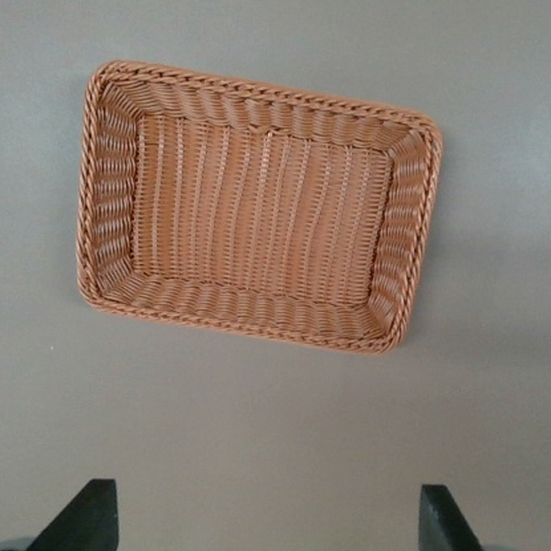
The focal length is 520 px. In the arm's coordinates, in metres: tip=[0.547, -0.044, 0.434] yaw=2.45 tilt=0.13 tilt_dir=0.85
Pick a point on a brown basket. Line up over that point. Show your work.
Brown basket: pixel (254, 209)
Where the gripper would land: (293, 291)
Gap right in the image ~ -0.040 m
Gap up in the image ~ 0.093 m
Image right, in the arm's axes = (cos(yaw), sin(yaw)) = (cos(2.45), sin(2.45)) = (-0.770, 0.638)
Image up, in the arm's axes = (-sin(yaw), cos(yaw)) = (-0.638, -0.770)
Move = gap right * image right + gap up * image up = -0.040 * (-0.770, 0.638) + 0.093 * (-0.638, -0.770) = (-0.029, -0.097) m
Target = tip + move = (0.547, -0.044) + (-0.029, -0.097) = (0.518, -0.141) m
Distance to move = sqrt((-0.029)**2 + (-0.097)**2) = 0.101 m
Lined up already (within 0.02 m)? 0.101 >= 0.02, so no
